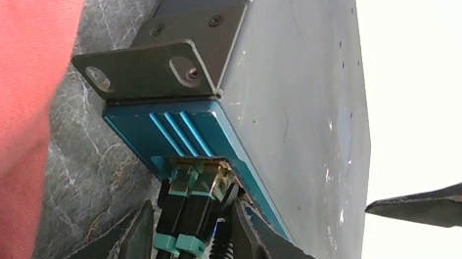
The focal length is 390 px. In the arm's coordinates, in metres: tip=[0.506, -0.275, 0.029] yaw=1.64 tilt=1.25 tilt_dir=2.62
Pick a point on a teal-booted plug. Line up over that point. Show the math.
Teal-booted plug: at (190, 243)
Where the gripper would land: (190, 209)
Gap right in the picture ≈ -0.016 m
Gap up in the picture ≈ -0.010 m
Picture right, in the arm's axes = (cos(yaw), sin(yaw)) = (cos(1.64), sin(1.64)) = (-0.069, 0.998)
Picture up, in the arm's axes = (-sin(yaw), cos(yaw)) = (-0.998, -0.069)
Move = gap right · picture right + gap up · picture up = -0.016 · (-0.069, 0.998) + (-0.010) · (-0.998, -0.069) = (0.011, -0.015) m
New position = tip + move = (0.506, -0.275) + (0.011, -0.015) = (0.517, -0.290) m
Distance to move = √(0.011² + (-0.015)²) = 0.019 m
Already lined up (within 0.02 m)? 0.019 < 0.02, so yes
